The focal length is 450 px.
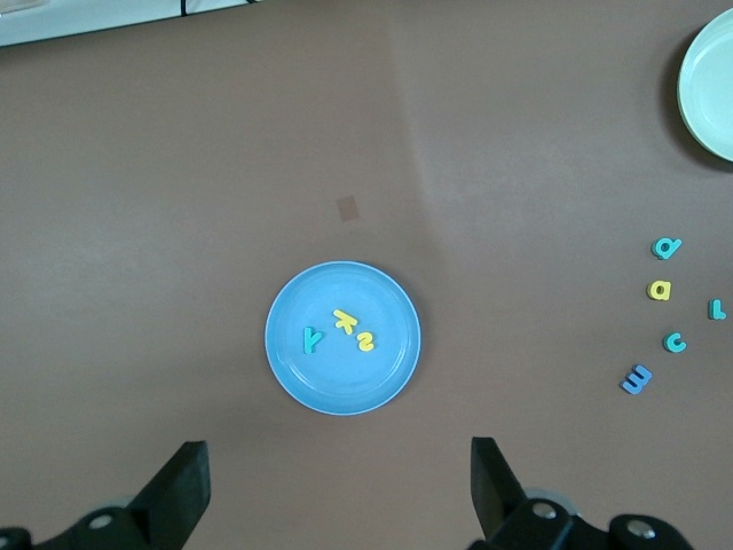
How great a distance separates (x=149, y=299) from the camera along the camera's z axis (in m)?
0.591

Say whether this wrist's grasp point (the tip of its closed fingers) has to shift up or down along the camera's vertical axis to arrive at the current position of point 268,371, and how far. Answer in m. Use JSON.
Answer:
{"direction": "down", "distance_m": 0.060}

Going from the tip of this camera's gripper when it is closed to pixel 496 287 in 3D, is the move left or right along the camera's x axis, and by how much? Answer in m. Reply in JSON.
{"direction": "right", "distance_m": 0.176}

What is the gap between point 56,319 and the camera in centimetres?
59.5

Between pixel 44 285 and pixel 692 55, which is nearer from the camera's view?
pixel 692 55

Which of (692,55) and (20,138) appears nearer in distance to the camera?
(692,55)

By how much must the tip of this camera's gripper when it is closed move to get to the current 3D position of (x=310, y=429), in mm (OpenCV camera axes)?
(-69, 137, 429)

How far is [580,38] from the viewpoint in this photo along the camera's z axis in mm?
566

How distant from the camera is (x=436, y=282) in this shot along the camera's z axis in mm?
583

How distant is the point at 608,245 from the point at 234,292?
496 mm

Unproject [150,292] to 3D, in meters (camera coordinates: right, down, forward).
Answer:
(-0.294, 0.017, 0.591)

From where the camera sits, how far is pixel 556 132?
1.874 ft

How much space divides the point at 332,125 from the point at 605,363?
1.559ft

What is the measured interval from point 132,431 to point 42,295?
22.0 centimetres

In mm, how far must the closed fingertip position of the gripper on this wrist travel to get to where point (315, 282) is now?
420

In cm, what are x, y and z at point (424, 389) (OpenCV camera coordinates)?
(7.2, 14.4, 58.8)

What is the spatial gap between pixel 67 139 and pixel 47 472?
0.454 m

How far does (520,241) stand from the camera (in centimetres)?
57.8

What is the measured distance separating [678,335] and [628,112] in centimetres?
29.6

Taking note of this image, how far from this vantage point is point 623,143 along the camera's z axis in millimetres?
570

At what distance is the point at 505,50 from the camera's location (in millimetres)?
568

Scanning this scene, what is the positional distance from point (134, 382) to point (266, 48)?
0.476 m

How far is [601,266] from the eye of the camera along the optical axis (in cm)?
57.7

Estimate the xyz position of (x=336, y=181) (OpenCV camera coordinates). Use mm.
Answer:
(-44, -128, 580)
